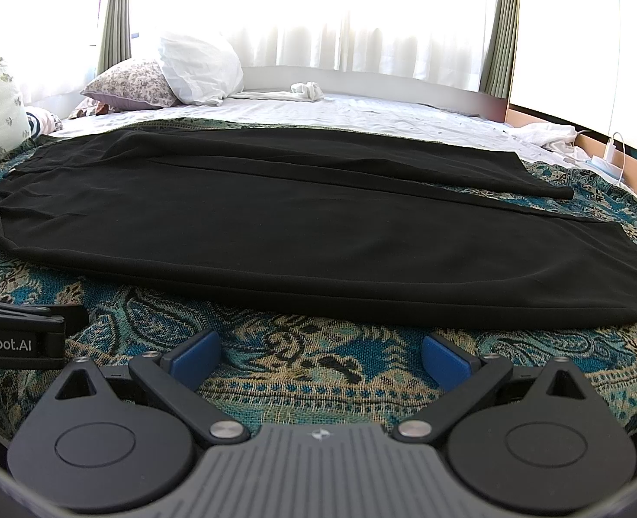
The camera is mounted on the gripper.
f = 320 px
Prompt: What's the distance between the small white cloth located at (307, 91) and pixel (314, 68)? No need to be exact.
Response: 440 mm

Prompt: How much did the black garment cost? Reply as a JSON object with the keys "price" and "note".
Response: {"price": null, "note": "The photo doesn't show what the garment cost, so I can't tell."}

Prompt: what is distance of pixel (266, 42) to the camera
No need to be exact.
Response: 1399 mm

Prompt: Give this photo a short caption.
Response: Black garment spread on a patterned cover

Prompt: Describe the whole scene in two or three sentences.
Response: A long black garment lies spread out on a teal and beige patterned cover, with white bedding behind it. Pillows sit at the back left, in front of bright windows with sheer white curtains and green drapes. A gripper with two dark jaws and blue pads is at the bottom of the view.

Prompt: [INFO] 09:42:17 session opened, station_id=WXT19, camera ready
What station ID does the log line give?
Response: WXT19

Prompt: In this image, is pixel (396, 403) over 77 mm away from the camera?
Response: Yes

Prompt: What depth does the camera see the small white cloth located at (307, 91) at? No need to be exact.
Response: 1163 mm

